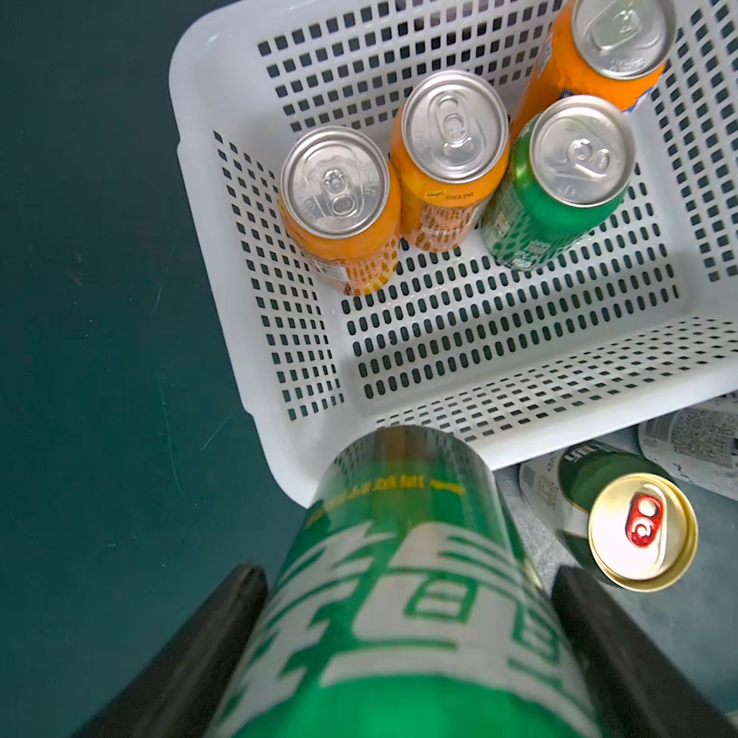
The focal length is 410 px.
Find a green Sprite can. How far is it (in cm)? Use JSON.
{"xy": [562, 188], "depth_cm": 21.0}
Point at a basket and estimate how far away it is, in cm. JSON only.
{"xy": [734, 275], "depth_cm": 29.2}
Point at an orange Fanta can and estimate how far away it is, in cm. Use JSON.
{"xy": [607, 44], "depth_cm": 20.9}
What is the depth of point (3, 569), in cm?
31.5
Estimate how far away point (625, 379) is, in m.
0.238
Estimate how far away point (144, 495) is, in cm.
31.8
